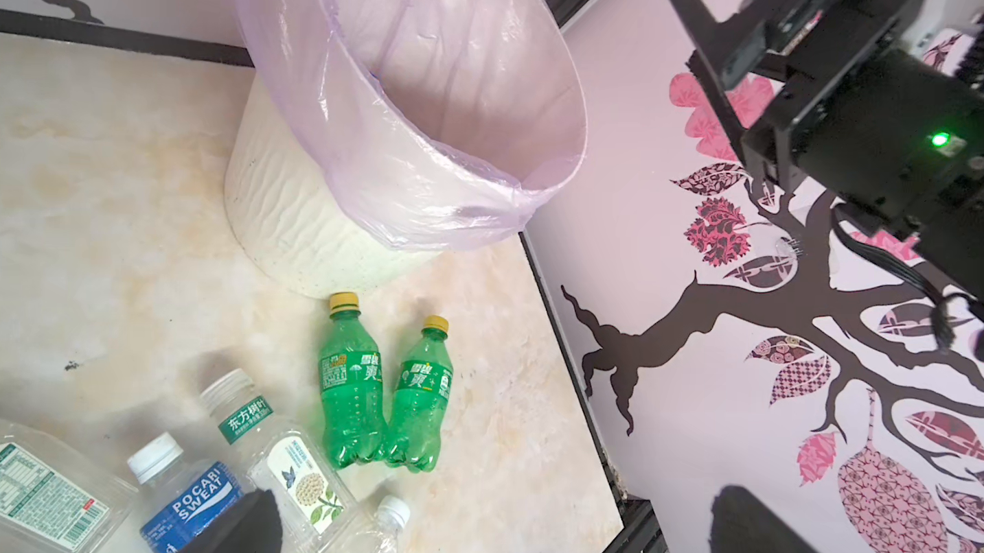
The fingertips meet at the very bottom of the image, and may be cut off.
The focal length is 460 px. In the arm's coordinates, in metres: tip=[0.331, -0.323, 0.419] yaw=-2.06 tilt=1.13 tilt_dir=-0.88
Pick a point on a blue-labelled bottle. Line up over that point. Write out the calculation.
Blue-labelled bottle: at (189, 502)
Where the gripper would land: (167, 539)
Gap right in the picture ≈ -0.001 m
Gap up in the picture ≈ 0.021 m
Picture right, in the arm's axes = (cos(yaw), sin(yaw)) = (cos(-2.06), sin(-2.06)) = (-0.470, -0.883)
Picture up, in the arm's axes = (-sin(yaw), cos(yaw)) = (0.883, -0.470)
Move = gap right × picture right + gap up × picture up = -0.001 × (-0.470, -0.883) + 0.021 × (0.883, -0.470) = (0.019, -0.009) m
Target = tip + move = (0.331, -0.323) + (0.019, -0.009) = (0.350, -0.332) m
Length of the move = √(0.019² + (-0.009)²) = 0.021 m
Lined up before moving (within 0.02 m)? 0.021 ≥ 0.02, so no
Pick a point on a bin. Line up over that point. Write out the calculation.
Bin: at (289, 205)
Where the gripper would land: (167, 539)
Gap right in the picture ≈ -0.001 m
Gap up in the picture ≈ 0.223 m
Picture right, in the arm's axes = (cos(yaw), sin(yaw)) = (cos(-2.06), sin(-2.06)) = (-0.470, -0.883)
Picture up, in the arm's axes = (-sin(yaw), cos(yaw)) = (0.883, -0.470)
Move = gap right × picture right + gap up × picture up = -0.001 × (-0.470, -0.883) + 0.223 × (0.883, -0.470) = (0.197, -0.104) m
Target = tip + move = (0.331, -0.323) + (0.197, -0.104) = (0.528, -0.427) m
Length of the move = √(0.197² + (-0.104)²) = 0.223 m
Lined up before moving (within 0.02 m)? 0.223 ≥ 0.02, so no
